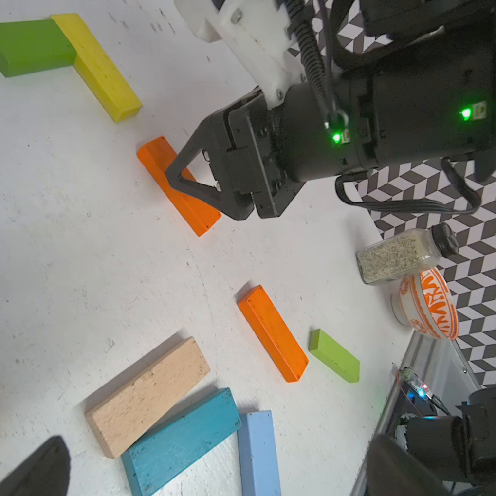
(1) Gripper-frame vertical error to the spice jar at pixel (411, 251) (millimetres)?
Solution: 97 mm down.
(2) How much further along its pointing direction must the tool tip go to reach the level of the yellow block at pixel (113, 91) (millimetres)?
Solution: Roughly 247 mm.
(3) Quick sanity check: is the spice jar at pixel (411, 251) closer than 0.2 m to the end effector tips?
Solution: Nope.
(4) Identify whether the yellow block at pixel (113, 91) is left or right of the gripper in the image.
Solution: Left.
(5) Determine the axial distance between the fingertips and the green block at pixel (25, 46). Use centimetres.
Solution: Roughly 21.9 cm.
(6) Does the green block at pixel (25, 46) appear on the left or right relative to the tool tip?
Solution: Left.
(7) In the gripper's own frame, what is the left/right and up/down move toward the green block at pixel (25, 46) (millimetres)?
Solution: 130 mm to the left, then 109 mm up.
